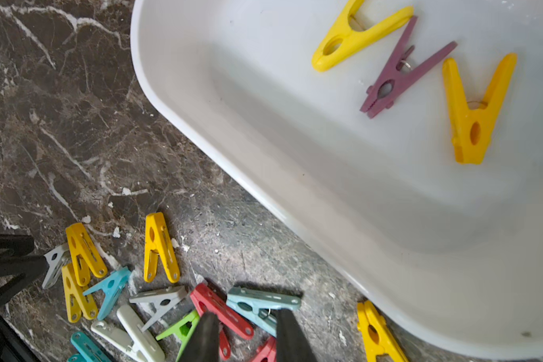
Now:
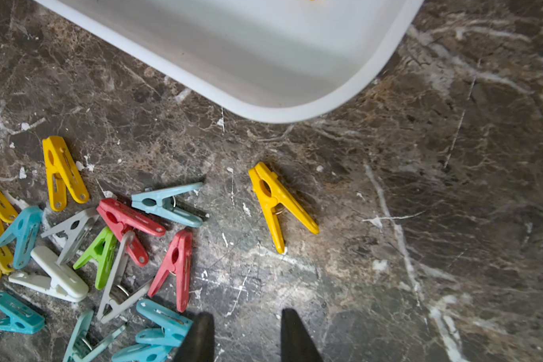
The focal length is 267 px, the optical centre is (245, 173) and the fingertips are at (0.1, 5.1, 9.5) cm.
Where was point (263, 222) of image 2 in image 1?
[360, 356]
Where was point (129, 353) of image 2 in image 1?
out of view
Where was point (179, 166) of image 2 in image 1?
[277, 275]
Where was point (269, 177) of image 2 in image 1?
[377, 322]
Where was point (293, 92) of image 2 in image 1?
[416, 246]
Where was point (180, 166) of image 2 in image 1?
[279, 275]
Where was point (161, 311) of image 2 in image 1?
out of view
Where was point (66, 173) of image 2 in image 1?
[164, 252]
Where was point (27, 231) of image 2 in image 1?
[115, 291]
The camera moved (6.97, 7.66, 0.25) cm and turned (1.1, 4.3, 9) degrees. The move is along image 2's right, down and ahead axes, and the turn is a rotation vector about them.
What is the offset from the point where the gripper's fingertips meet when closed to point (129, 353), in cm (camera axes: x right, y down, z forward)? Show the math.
Match in image 1: out of view, so can't triangulate
Depth ≈ 21.3 cm
Right of the camera ≈ -9.4 cm
Down from the camera ≈ 13.5 cm
From the fingertips = (right, down, depth) - fingertips = (-9.4, 13.5, 21.3) - (0.1, 5.1, 9.5) = (-9.5, 8.4, 11.8) cm
Between the fingers? no
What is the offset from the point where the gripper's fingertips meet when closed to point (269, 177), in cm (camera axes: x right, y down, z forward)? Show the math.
Match in image 1: (377, 322)
Lens distortion: small
Without the rotation = (377, 322) rotated by (-1.1, -4.3, -9) degrees = (375, 303)
Disparity in y = 303 - 177 = 126 px
Pixels from centre = 303 - 173 = 130 px
Depth = (focal length × move down - pixels from centre × move ahead) / disparity = (267 × 7.66 - 130 × 0.25) / 126 = (2045.22 - 32.5) / 126 = 2012.72 / 126 = 16.0 cm
Right of the camera = (x - centre x) × depth / focal length = (269 - 245) × 16.0 / 267 = 1.4 cm
Down from the camera = (y - centre y) × depth / focal length = (177 - 173) × 16.0 / 267 = 0.2 cm
From the fingertips = (right, down, depth) - fingertips = (1.4, 0.2, 16.0) - (0.1, 5.1, 9.5) = (1.3, -4.9, 6.5) cm
Between the fingers? no
